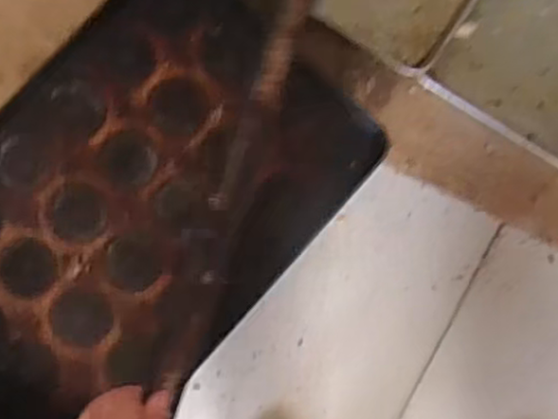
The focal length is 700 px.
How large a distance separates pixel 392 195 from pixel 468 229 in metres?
0.13

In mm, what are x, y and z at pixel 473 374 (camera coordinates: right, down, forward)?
(308, 261, 1095)

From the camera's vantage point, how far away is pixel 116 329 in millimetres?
905

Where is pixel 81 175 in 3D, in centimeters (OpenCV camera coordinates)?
(-25.4, -4.3, 91.1)

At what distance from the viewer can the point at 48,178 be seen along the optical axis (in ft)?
2.98

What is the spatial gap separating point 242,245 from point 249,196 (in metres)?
0.06

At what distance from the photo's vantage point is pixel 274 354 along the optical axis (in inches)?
42.36

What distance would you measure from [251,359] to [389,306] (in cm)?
23.2

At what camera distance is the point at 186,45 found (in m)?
0.92

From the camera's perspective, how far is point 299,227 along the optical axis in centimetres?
90.3

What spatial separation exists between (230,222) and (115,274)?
16.5 cm

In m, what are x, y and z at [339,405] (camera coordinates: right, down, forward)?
(0.095, 0.304, 1.085)

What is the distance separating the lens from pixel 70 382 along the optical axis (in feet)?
2.93

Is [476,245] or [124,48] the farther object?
[476,245]

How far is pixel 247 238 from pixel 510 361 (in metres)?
0.51

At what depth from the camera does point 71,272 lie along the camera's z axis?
35.86 inches

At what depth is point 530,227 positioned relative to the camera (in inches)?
43.77

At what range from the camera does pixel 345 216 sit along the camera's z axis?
1099 mm

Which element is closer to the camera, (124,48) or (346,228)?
(124,48)

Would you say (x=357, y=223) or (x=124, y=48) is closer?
(x=124, y=48)

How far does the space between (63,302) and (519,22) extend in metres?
0.79
